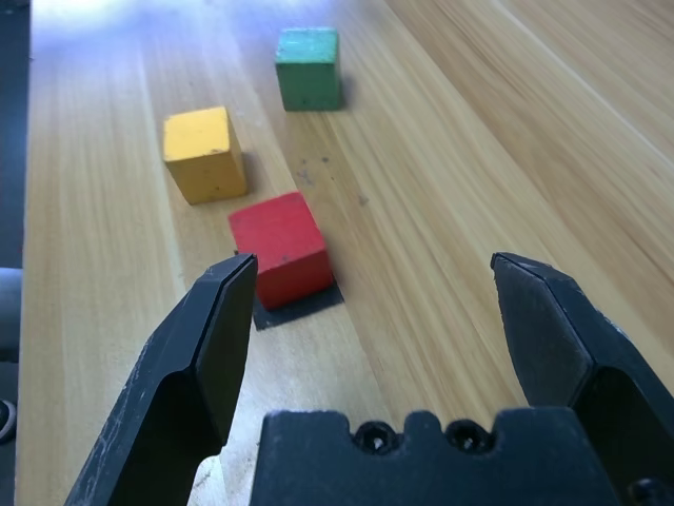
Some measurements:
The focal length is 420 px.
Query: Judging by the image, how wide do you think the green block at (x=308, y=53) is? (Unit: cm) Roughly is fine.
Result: 4 cm
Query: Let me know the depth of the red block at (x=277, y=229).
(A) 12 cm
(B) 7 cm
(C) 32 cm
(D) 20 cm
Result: (D)
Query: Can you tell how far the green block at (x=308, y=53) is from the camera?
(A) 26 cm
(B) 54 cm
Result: (A)
